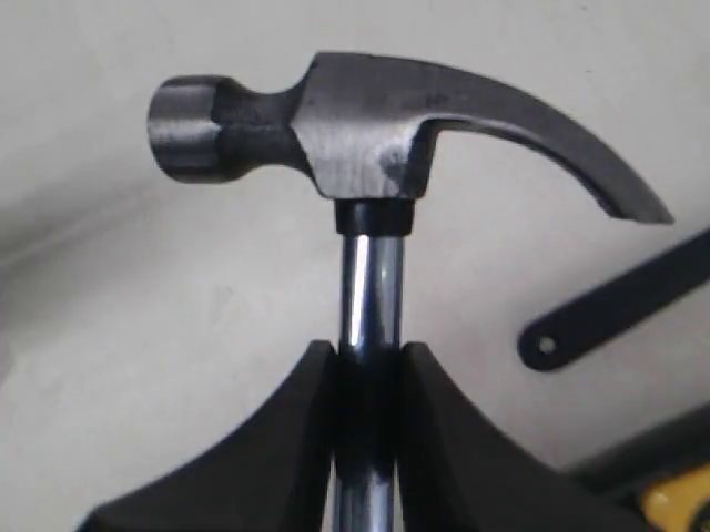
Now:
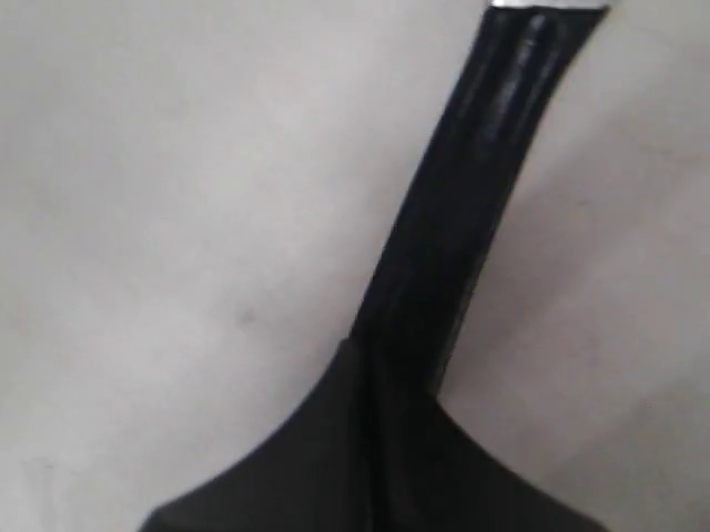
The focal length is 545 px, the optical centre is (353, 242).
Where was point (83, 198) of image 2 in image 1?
[293, 177]
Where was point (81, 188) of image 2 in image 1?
[294, 173]
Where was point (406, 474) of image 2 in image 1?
on the gripper
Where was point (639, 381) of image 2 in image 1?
[507, 329]
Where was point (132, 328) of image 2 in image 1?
[292, 241]
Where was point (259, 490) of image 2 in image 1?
on the gripper
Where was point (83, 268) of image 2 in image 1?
[280, 207]
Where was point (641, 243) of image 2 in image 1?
[523, 271]
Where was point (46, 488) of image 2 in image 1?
[215, 305]
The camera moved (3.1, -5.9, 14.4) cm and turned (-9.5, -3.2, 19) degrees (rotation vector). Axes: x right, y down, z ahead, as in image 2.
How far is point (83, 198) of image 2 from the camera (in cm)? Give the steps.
Match in image 1: (293, 177)
Lens distortion: small
Corrected for the turn = (293, 177) rotated by (9.5, 3.2, -19) degrees = (288, 104)
Parallax in x = 288 − 83 = 205 px
Pixels from centre = 288 − 353 = -65 px
Depth = (focal length × move right − pixels from centre × move ahead) / parallax = (545 × 3.1 − (-65) × 14.4) / 205 = (1689.5 − (-936)) / 205 = 2625.5 / 205 = 12.8 cm
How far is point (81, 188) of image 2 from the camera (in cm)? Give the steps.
Match in image 1: (294, 173)
Lens distortion: small
Corrected for the turn = (294, 173) rotated by (9.5, 3.2, -19) degrees = (288, 100)
Parallax in x = 288 − 81 = 207 px
Pixels from centre = 288 − 353 = -65 px
Depth = (focal length × move right − pixels from centre × move ahead) / parallax = (545 × 3.1 − (-65) × 14.4) / 207 = (1689.5 − (-936)) / 207 = 2625.5 / 207 = 12.7 cm
